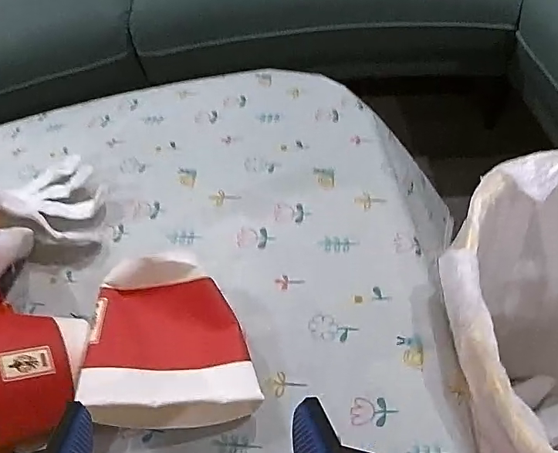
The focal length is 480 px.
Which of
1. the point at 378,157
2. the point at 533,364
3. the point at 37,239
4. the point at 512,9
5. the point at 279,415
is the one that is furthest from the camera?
the point at 512,9

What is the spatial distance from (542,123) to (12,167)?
85.0 centimetres

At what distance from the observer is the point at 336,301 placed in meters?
0.270

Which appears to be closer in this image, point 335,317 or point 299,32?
point 335,317

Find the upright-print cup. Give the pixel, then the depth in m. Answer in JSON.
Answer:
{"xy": [11, 374], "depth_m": 0.192}

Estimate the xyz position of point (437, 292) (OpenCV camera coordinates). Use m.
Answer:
(0.093, 0.035, 0.268)

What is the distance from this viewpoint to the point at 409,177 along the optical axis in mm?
434

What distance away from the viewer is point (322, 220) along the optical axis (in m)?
0.308

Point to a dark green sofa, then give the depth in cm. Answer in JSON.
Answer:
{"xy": [266, 1], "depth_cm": 71.4}

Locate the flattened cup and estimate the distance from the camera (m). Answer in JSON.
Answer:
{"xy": [170, 343], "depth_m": 0.223}

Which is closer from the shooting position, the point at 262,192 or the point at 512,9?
the point at 262,192

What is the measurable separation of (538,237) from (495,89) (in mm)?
814

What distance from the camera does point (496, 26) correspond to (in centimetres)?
74.3

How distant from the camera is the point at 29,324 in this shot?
21.3 centimetres

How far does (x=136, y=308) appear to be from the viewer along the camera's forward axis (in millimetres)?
228

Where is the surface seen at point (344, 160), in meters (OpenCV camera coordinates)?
(0.048, -0.047, 0.342)

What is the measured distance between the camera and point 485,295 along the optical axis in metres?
0.371

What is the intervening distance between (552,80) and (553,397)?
49.7cm

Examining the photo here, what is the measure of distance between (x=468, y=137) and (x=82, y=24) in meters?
0.817

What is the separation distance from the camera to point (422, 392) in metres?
0.231
